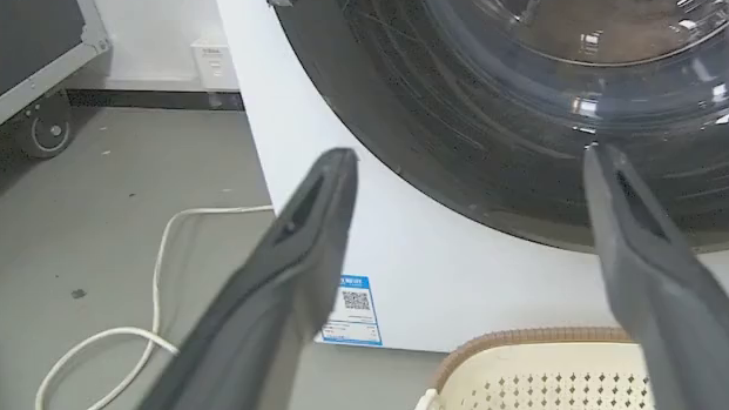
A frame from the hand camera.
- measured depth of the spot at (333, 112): 438 millimeters
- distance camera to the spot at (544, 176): 408 millimeters
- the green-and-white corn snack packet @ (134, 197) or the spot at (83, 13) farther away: Not in this picture
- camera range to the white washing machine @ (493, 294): 556 millimeters
